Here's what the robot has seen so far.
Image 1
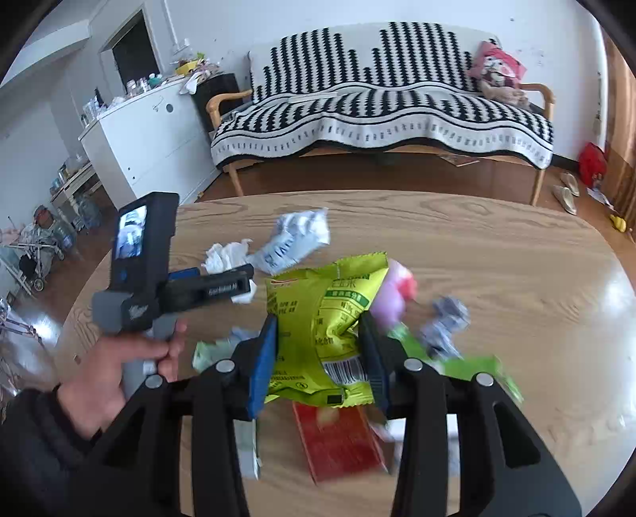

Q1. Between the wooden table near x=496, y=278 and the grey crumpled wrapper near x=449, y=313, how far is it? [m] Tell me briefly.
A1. Approximately 0.100m.

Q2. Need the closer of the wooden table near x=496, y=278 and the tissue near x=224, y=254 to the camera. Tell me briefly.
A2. the wooden table

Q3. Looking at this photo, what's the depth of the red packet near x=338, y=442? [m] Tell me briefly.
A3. Maybe 0.145m.

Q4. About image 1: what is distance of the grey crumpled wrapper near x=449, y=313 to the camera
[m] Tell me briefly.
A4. Close to 0.201m.

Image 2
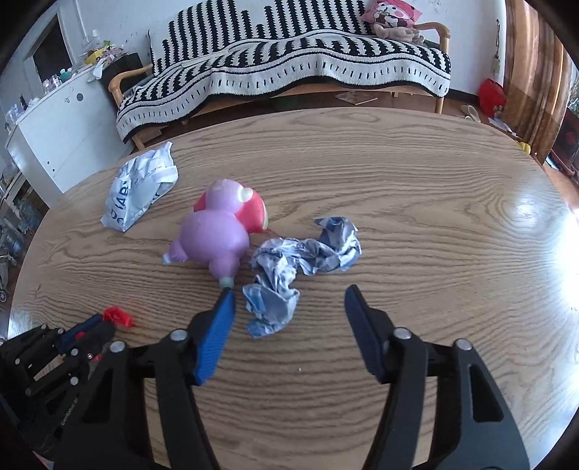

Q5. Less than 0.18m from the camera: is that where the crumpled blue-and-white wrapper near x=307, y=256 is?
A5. yes

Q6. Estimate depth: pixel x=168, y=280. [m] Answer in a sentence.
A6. That's 0.158m.

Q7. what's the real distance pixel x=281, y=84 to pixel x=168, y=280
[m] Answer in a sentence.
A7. The distance is about 0.853m.

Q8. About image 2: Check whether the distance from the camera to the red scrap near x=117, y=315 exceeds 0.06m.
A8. yes

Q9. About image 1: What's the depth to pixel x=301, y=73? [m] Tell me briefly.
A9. Roughly 1.148m.

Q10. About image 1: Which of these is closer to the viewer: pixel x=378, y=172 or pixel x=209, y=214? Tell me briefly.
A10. Pixel x=209, y=214, it seems.

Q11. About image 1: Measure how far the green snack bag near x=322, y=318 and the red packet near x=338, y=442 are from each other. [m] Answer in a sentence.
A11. They're about 0.116m apart.

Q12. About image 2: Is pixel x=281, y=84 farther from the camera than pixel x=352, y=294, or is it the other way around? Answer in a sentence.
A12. It's pixel x=281, y=84.

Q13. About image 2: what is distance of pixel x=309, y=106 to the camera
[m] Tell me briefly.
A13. 1.221m or so.

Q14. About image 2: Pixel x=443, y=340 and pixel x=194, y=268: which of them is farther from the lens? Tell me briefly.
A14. Farther: pixel x=194, y=268

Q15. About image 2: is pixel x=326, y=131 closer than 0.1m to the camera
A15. no

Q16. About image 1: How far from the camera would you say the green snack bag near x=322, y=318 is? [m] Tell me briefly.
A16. Somewhere near 0.108m.

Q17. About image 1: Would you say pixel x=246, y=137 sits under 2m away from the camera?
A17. yes

